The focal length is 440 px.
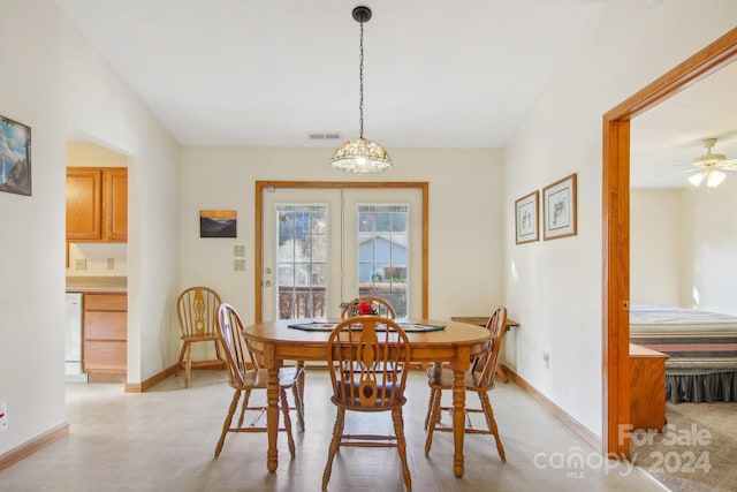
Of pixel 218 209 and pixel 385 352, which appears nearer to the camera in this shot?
pixel 385 352

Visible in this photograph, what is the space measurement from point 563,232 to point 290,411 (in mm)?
2455

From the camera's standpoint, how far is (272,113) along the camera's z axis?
13.5 ft

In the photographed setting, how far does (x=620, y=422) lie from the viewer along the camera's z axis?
8.38 feet

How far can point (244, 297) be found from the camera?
4680mm

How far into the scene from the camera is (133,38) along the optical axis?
10.4 ft

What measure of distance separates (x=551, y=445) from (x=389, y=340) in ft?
4.28

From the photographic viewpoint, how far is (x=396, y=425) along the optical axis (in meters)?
2.27

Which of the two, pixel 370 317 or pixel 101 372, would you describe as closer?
pixel 370 317

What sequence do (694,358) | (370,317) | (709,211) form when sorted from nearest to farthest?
(370,317) → (694,358) → (709,211)

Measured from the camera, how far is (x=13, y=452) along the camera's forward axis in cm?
247

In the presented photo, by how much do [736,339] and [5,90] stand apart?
5.41 metres

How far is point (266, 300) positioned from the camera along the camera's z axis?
473 cm

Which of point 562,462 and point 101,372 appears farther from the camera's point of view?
point 101,372

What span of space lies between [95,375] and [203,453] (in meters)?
2.22

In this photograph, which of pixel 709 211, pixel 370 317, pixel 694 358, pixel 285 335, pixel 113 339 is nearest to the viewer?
pixel 370 317

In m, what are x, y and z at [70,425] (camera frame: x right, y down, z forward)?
(-2.08, 1.26, 3.09)

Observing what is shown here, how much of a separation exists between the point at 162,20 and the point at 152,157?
146 centimetres

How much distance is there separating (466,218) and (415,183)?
670 mm

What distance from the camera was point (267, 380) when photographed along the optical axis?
260 centimetres

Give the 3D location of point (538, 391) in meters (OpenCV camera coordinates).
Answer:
(1.41, 1.20, 3.66)

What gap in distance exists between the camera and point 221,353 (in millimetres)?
4586

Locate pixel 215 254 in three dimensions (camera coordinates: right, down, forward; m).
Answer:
(-1.62, 0.09, 4.68)
